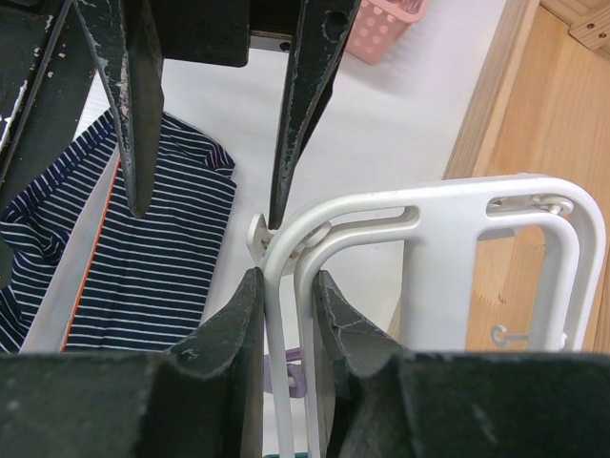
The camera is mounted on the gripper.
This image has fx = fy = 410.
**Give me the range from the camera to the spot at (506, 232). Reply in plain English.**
The depth of the spot at (506, 232) is 0.159 m.

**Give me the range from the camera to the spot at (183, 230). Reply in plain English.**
The depth of the spot at (183, 230) is 0.329 m.

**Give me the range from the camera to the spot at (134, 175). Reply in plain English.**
The depth of the spot at (134, 175) is 0.152 m.

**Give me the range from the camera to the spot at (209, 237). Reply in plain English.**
The depth of the spot at (209, 237) is 0.338 m.

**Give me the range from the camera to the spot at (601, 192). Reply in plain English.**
The depth of the spot at (601, 192) is 0.504 m.

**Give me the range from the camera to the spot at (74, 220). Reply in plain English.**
The depth of the spot at (74, 220) is 0.318 m.

